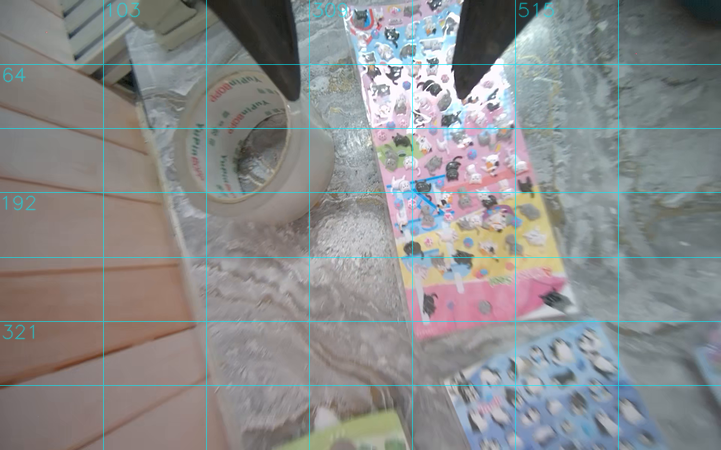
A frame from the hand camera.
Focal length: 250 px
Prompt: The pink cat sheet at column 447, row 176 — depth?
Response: 174 mm.

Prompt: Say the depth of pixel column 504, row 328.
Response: 157 mm.

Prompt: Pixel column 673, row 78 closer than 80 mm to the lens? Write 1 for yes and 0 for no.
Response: 0

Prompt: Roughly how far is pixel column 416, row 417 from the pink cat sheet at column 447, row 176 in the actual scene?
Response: 150 mm.

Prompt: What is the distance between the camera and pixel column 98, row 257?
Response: 202 mm.

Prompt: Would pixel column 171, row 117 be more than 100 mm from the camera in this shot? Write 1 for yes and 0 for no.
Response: 1

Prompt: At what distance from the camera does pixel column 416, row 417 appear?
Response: 163 mm.

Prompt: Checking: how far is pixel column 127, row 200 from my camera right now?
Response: 241 mm.

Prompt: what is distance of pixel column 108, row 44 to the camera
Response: 260 mm.

